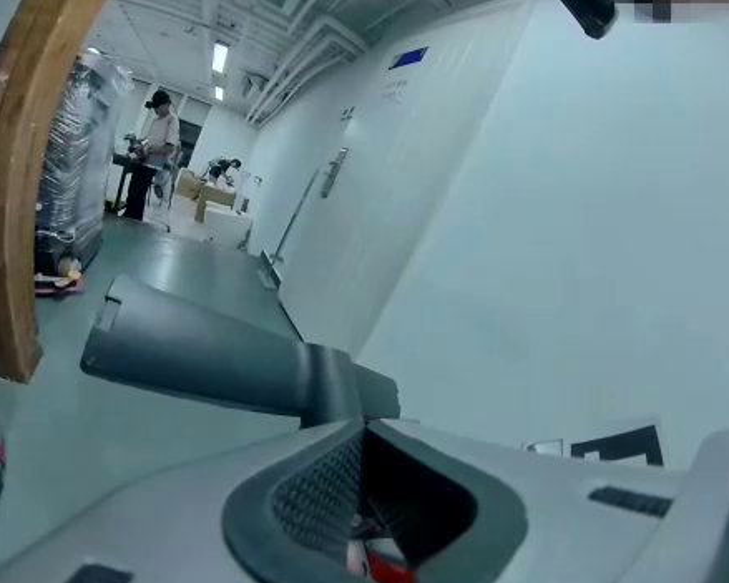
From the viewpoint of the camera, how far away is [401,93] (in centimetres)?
117.7

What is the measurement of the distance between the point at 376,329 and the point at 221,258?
6.636 ft

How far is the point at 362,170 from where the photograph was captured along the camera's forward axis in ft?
4.247

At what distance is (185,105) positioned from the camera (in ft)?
16.714

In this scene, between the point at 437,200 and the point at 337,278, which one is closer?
the point at 437,200

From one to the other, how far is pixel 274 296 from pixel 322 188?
897 mm

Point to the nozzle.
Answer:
(220, 364)

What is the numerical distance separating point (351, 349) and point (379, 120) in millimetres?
1264

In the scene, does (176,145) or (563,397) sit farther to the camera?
(176,145)

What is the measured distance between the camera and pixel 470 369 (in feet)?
2.175

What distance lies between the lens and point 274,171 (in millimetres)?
3128

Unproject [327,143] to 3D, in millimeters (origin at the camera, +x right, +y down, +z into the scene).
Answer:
(-289, -1179, 1828)

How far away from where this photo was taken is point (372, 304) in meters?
1.029

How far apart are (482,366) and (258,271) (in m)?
2.125

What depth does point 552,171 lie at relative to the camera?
57.7 cm

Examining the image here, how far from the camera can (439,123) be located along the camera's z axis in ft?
3.066

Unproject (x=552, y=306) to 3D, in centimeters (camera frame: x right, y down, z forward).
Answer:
(46.4, 3.5, 53.5)

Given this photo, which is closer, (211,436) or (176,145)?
(211,436)
